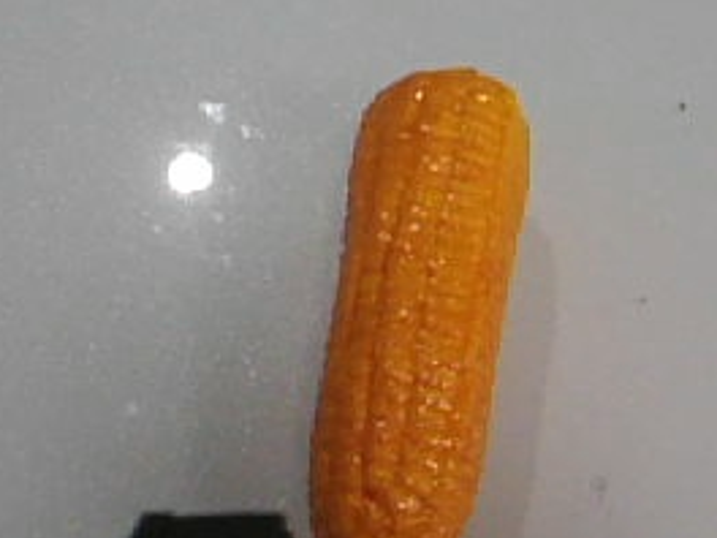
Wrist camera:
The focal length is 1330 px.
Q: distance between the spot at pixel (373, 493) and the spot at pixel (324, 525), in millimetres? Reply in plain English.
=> The estimated distance from the spot at pixel (324, 525) to the spot at pixel (373, 493) is 14 mm.
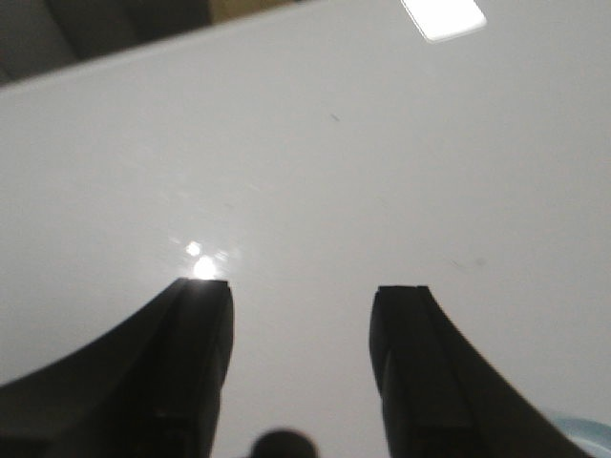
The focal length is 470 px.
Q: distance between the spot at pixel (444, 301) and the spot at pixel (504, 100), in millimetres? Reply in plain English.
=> The estimated distance from the spot at pixel (504, 100) to the spot at pixel (444, 301) is 272 mm.
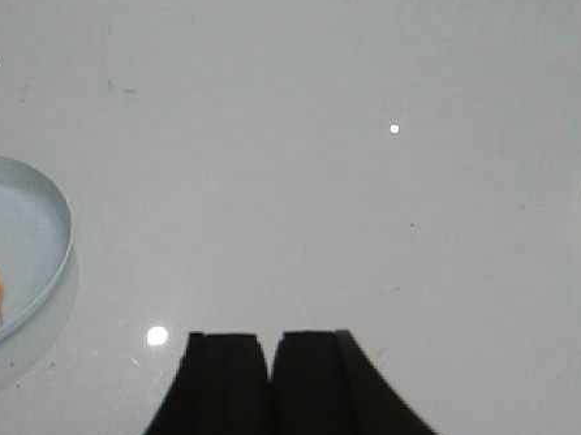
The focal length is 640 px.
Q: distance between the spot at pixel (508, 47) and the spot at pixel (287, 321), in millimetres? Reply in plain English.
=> The estimated distance from the spot at pixel (287, 321) to the spot at pixel (508, 47) is 431 mm.
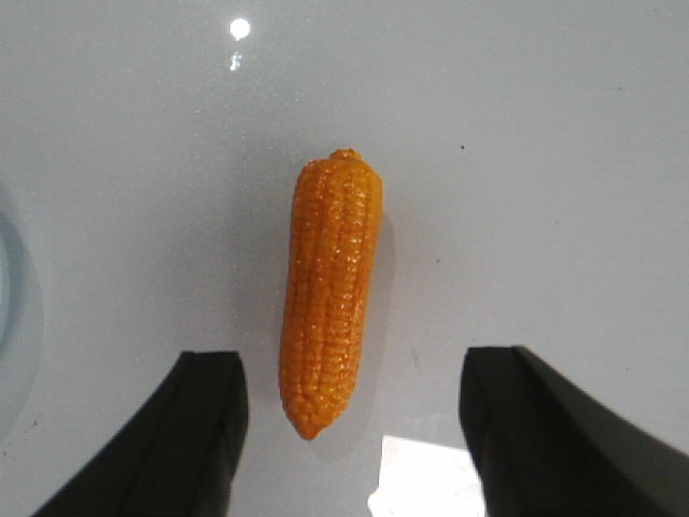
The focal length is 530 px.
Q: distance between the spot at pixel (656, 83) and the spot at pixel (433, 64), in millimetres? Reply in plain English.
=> The estimated distance from the spot at pixel (433, 64) to the spot at pixel (656, 83) is 124 mm.
